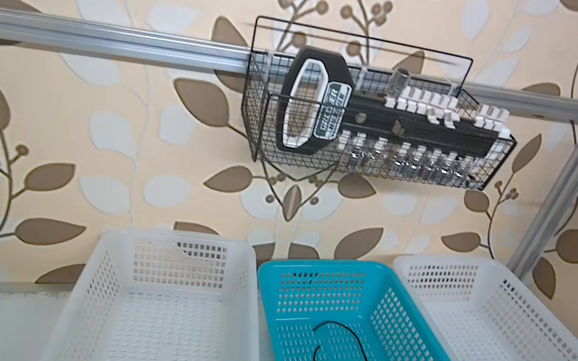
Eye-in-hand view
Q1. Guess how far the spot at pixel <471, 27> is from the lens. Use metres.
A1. About 0.63m

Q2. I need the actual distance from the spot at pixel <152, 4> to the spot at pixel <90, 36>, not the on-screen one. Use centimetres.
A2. About 9cm

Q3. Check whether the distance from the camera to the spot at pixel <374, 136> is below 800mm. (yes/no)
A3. Yes

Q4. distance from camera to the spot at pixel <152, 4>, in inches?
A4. About 20in

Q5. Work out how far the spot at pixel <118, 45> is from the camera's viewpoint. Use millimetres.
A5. About 510mm

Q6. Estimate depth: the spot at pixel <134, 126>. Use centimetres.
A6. About 58cm

